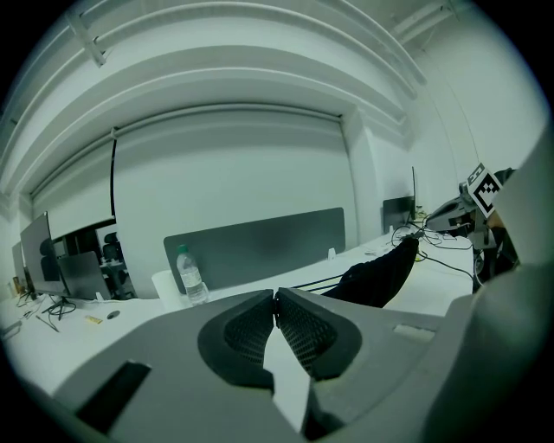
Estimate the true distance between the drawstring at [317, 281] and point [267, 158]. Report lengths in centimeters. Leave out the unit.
72.1
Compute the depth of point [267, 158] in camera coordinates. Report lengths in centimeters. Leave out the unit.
76.3
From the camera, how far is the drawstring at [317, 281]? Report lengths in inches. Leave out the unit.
18.1
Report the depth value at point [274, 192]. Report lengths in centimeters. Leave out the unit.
78.9
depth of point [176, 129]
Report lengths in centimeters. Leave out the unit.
57.9
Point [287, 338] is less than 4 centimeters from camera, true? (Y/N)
N
